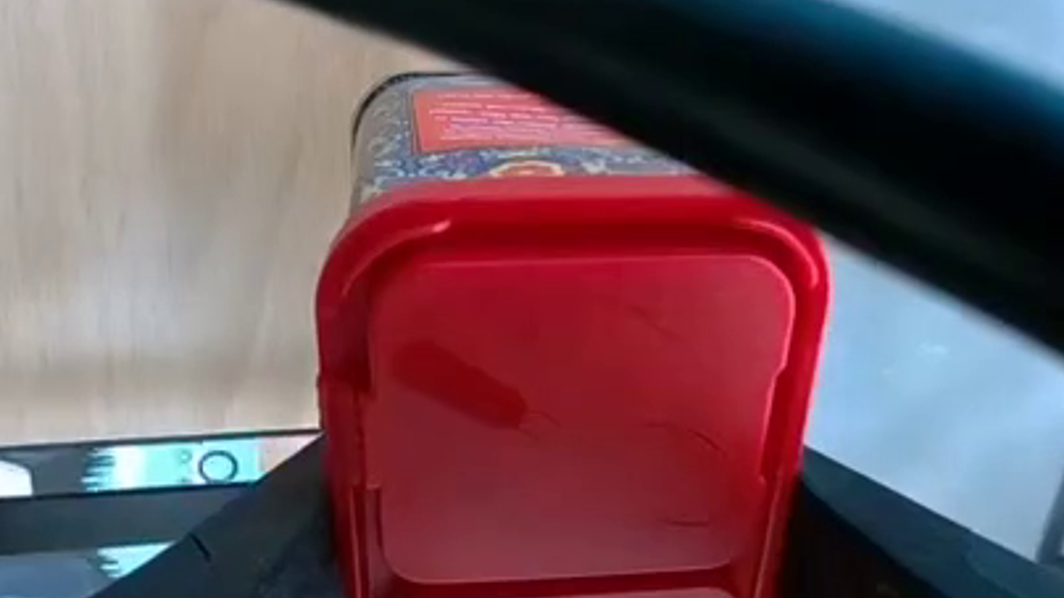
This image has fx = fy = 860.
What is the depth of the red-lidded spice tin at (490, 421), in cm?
8.2
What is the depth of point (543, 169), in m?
0.078
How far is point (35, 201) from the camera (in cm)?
15.7
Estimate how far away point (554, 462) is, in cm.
7.8
